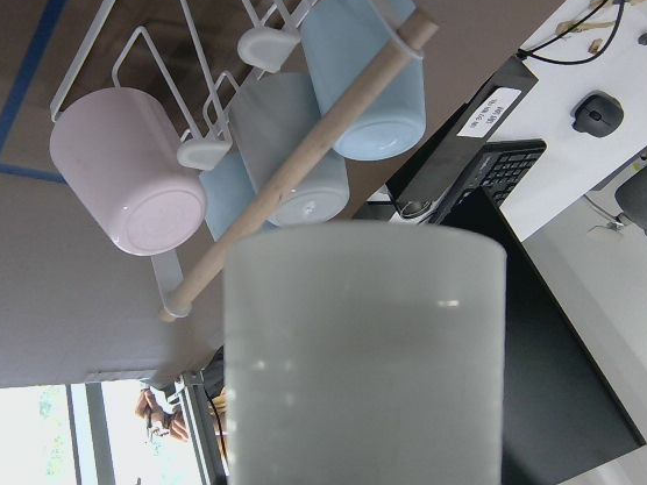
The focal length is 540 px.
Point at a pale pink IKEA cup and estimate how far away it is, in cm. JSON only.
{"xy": [114, 142], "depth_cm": 29.4}
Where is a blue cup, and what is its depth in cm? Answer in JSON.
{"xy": [345, 34], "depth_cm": 30.3}
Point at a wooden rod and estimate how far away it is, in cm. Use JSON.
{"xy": [417, 30], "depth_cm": 23.5}
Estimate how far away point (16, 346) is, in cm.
63.6
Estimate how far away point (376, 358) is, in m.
0.094
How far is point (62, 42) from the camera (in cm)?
36.7
